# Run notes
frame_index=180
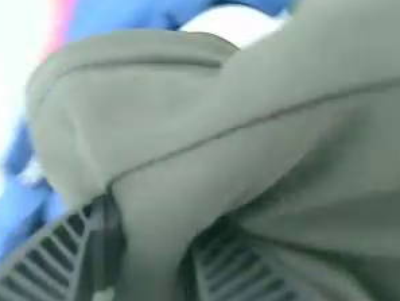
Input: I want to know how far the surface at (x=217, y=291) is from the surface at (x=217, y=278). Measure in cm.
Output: 0.3 cm.
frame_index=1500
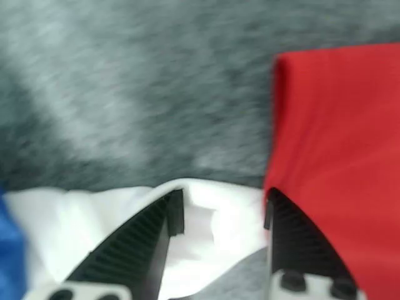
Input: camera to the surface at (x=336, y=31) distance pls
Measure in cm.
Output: 10.0 cm.
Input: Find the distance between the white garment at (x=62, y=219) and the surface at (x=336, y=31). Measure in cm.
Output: 12.6 cm.
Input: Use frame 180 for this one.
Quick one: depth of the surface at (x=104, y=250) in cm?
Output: 11.5 cm.
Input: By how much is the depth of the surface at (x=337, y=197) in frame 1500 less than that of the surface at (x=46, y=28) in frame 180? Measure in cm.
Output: 27.3 cm.
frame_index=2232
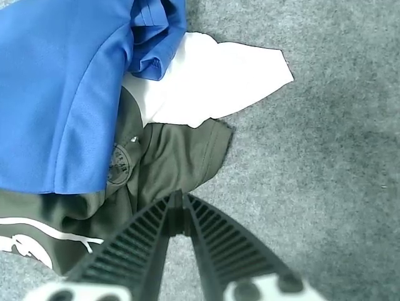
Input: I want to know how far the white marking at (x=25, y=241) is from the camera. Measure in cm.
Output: 21.2 cm.
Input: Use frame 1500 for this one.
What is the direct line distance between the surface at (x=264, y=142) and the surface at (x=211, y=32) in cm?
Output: 4.8 cm.
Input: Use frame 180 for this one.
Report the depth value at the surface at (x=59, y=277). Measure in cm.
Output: 10.3 cm.
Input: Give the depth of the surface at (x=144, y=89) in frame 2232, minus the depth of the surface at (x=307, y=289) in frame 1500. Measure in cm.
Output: 16.9 cm.
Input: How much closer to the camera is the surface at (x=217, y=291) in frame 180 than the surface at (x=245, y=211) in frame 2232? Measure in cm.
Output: 16.1 cm.
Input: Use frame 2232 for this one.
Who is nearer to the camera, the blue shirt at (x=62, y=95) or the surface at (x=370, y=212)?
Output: The blue shirt at (x=62, y=95).
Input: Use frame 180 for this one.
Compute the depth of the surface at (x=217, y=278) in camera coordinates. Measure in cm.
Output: 10.3 cm.
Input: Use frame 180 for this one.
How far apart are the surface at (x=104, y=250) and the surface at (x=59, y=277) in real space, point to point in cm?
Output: 1.3 cm.
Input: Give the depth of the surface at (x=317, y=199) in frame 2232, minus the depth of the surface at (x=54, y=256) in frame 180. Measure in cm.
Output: 14.5 cm.
